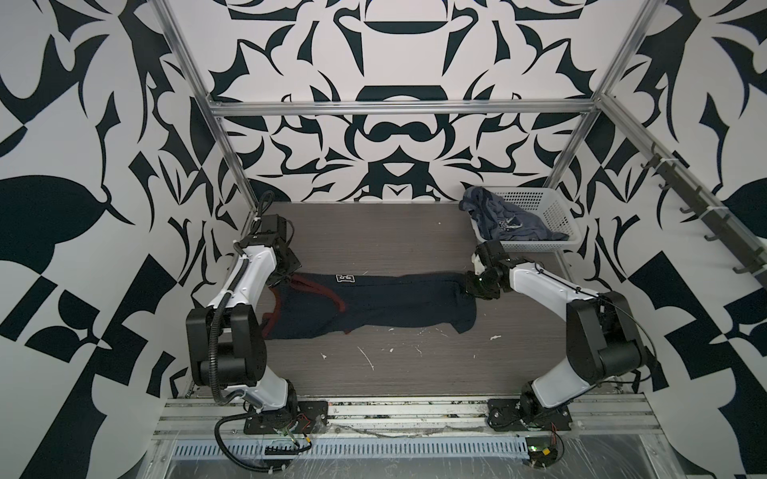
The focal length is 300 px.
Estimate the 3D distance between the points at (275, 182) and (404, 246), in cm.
57.9
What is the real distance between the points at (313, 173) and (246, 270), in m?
0.689
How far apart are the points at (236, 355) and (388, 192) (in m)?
0.897
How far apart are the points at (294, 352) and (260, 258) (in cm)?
40.3
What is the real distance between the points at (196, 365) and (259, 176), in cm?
85.6
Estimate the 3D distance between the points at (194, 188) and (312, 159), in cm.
40.1
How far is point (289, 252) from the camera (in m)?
0.828
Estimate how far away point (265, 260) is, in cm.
59.7
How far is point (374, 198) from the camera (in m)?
1.268
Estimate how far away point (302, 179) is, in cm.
119.3
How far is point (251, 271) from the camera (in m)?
0.550
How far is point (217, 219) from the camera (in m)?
1.029
